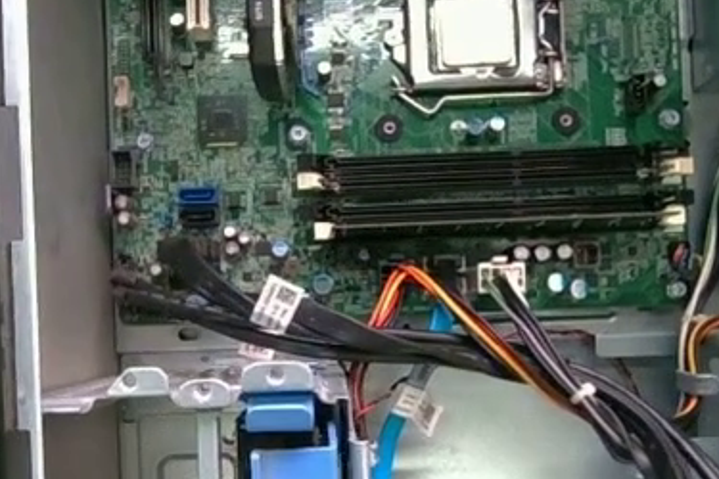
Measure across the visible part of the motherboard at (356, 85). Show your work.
Physical size ≈ 24.5 cm
Endpoints: (112, 85), (683, 85)
Size in pixels = 683 − 112 = 571 px
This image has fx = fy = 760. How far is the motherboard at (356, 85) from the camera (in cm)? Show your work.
Distance = focal length × physical size ÷ size in pixels = 760 × 24.5 ÷ 571 = 32.6 cm
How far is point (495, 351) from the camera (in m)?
0.271
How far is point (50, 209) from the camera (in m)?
0.248
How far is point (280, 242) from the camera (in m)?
0.319
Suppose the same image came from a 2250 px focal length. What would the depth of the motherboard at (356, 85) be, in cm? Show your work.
Distance = focal length × physical size ÷ size in pixels = 2250 × 24.5 ÷ 571 = 96.5 cm
